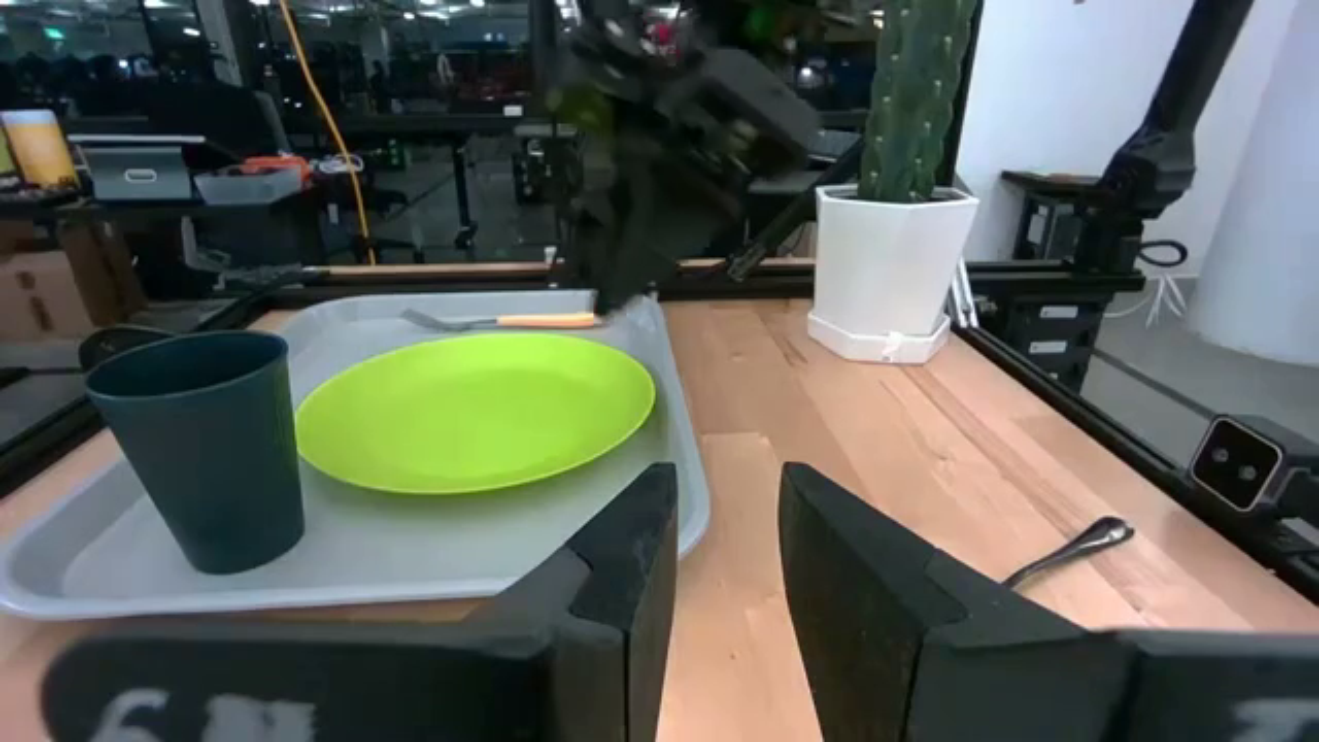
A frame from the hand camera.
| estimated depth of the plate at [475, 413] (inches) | 19.2 |
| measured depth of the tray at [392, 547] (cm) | 35.4 |
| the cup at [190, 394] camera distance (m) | 0.284 |
